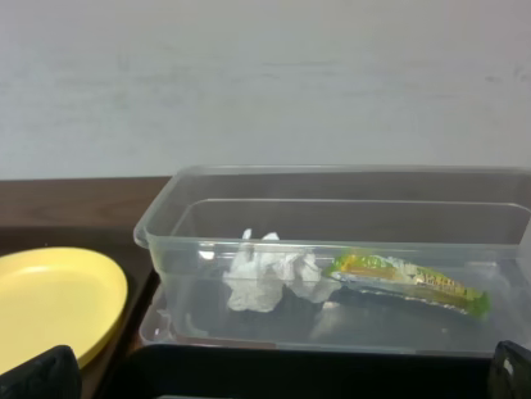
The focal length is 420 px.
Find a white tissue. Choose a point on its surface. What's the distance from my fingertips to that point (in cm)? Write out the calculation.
Where the fingertips would meet: at (274, 381), depth ≈ 9.5 cm
White tissue: at (267, 270), depth ≈ 28.5 cm
Forward = object depth − fingertip depth = 28.5 − 9.5 = 19.0 cm
Right of the fingertips ≈ -0.6 cm
Down from the fingertips ≈ -0.7 cm
Straight-line distance = √(forward² + right² + down²) = √(19.0² + (-0.6)² + (-0.7)²) = 19.0 cm
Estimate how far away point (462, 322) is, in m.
0.305
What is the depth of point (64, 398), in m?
0.091
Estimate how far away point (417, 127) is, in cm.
57.5
